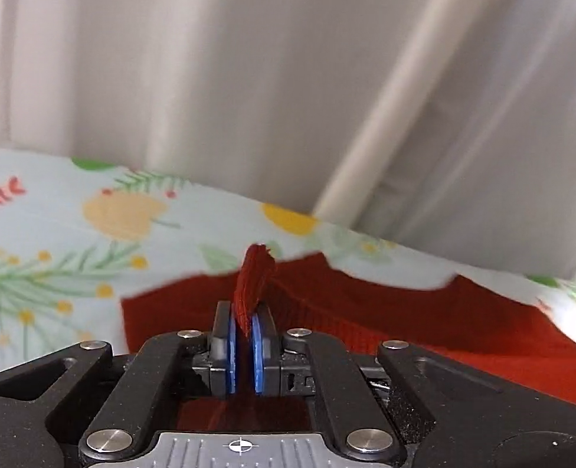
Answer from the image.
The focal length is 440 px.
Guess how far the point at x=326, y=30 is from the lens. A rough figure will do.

Somewhere near 37 cm.

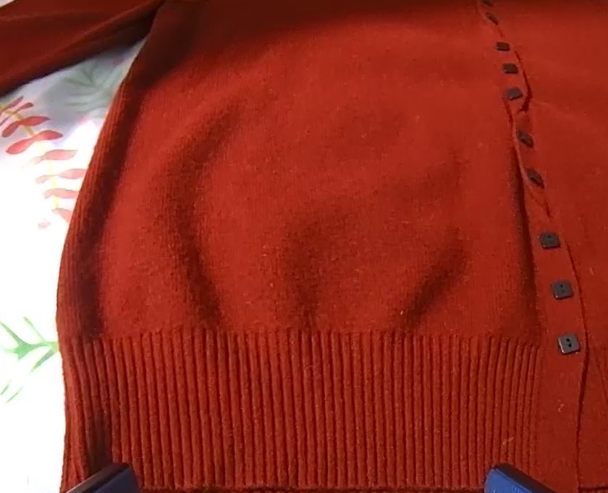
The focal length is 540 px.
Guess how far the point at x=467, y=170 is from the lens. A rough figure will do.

Somewhere near 28 cm.

